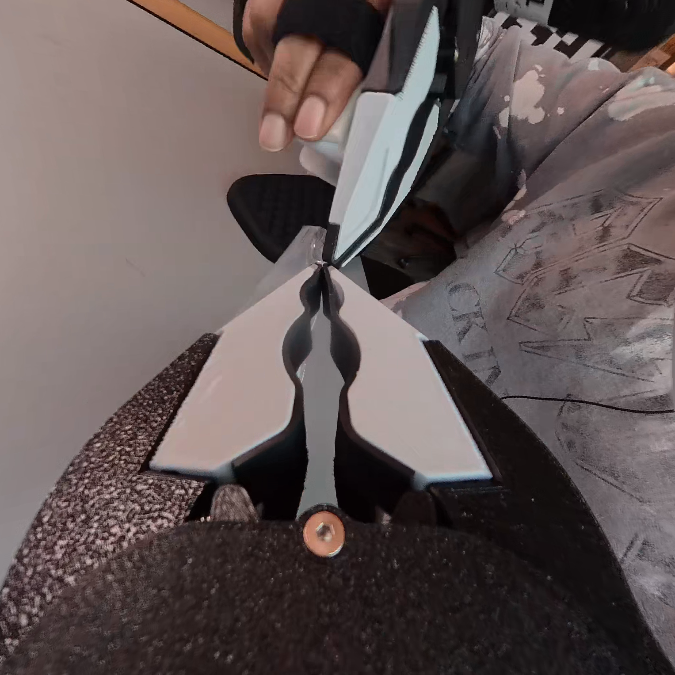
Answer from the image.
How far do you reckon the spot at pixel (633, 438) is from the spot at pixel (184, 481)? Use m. About 0.285 meters apart.
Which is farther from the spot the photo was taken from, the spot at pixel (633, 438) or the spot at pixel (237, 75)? The more distant is the spot at pixel (237, 75).
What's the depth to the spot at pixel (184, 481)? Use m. That's 0.064 meters.
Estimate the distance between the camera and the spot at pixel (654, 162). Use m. Its depth is about 0.283 meters.
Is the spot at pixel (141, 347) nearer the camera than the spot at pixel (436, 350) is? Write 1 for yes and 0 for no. 0
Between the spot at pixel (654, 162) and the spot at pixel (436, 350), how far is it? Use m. roughly 0.328 meters
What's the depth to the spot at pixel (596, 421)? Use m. 0.259 meters from the camera.
